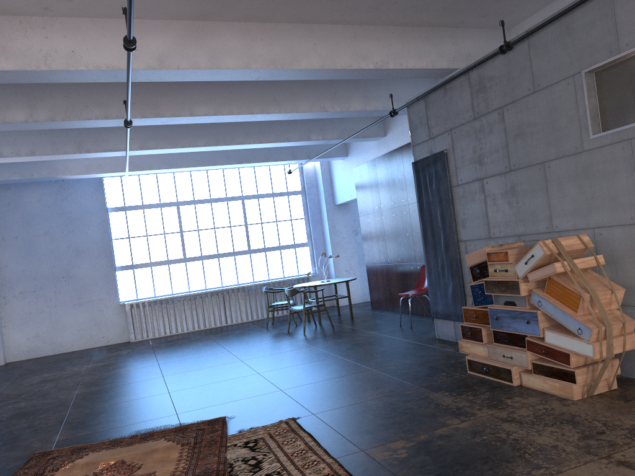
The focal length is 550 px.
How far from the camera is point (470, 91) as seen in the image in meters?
6.37

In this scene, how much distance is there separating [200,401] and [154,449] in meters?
1.48

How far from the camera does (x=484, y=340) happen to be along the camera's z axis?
558 cm

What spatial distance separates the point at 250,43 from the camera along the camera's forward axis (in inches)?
230

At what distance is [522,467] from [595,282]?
1901 millimetres

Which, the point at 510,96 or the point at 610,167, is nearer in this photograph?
the point at 610,167

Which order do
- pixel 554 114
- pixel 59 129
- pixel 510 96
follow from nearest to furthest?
pixel 554 114, pixel 510 96, pixel 59 129

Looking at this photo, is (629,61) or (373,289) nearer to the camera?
(629,61)

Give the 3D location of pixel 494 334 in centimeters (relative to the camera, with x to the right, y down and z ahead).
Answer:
(150, 83, 537)

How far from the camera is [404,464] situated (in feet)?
11.8

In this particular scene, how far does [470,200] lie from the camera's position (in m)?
6.62

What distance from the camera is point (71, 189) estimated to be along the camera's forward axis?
38.8 ft

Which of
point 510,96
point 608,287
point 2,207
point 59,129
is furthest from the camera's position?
point 2,207

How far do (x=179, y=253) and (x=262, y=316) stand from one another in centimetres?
243

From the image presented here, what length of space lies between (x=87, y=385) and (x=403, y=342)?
14.8ft

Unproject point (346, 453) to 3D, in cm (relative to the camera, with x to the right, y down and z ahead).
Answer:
(4, 145, 390)

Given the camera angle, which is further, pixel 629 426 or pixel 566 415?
pixel 566 415

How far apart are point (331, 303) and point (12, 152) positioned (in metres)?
7.85

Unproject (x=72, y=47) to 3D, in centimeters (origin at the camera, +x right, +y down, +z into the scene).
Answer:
(-255, -193, 522)

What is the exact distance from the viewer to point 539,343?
472 centimetres

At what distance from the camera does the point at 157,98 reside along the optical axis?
23.7 ft

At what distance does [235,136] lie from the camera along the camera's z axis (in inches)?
378

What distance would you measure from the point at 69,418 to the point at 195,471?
9.40ft
